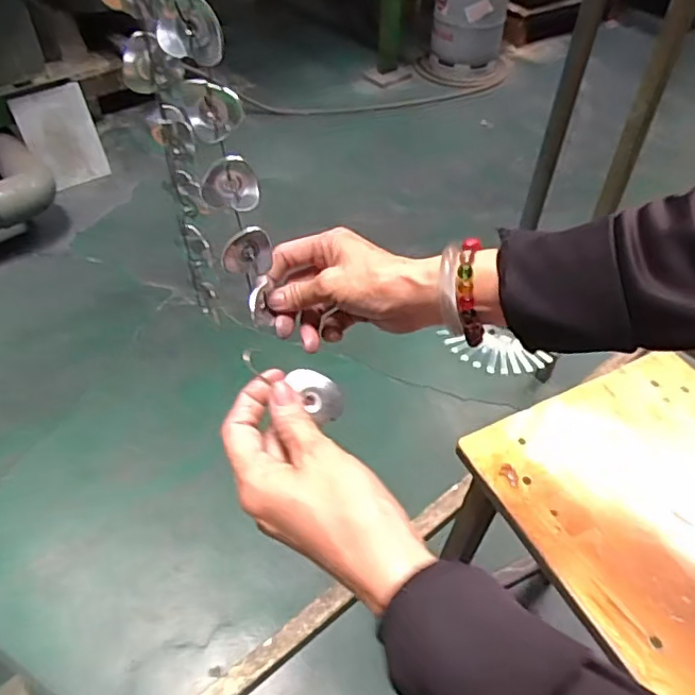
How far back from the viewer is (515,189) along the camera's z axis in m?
1.899

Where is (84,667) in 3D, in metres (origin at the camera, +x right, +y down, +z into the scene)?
(-0.446, 0.543, 1.063)

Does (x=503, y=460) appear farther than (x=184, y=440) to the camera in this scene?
No

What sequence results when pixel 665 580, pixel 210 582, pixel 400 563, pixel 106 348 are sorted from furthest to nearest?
pixel 106 348, pixel 210 582, pixel 665 580, pixel 400 563

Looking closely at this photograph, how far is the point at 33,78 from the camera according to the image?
1826 millimetres

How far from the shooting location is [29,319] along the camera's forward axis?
1604 mm

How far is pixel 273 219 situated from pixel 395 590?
5.340 feet

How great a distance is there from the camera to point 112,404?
139.1cm

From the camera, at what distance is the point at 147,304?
162.7 centimetres

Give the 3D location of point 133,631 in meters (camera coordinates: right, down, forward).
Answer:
(-0.375, 0.497, 1.096)

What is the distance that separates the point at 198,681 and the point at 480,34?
7.912 feet

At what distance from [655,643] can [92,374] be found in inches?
50.35

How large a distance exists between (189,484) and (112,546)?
0.619 feet

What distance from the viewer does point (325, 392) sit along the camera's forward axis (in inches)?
14.02

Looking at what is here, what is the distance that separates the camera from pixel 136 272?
1709 millimetres

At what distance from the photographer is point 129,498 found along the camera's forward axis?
1.276 m

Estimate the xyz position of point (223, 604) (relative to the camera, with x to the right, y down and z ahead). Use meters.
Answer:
(-0.228, 0.471, 1.149)

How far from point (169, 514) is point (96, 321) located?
0.567m

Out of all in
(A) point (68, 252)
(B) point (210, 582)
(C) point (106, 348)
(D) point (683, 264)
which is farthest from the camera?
(A) point (68, 252)

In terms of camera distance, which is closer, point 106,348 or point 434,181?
point 106,348

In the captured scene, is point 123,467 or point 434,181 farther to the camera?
point 434,181

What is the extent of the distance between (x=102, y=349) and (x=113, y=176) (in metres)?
0.833

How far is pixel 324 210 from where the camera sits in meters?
1.865
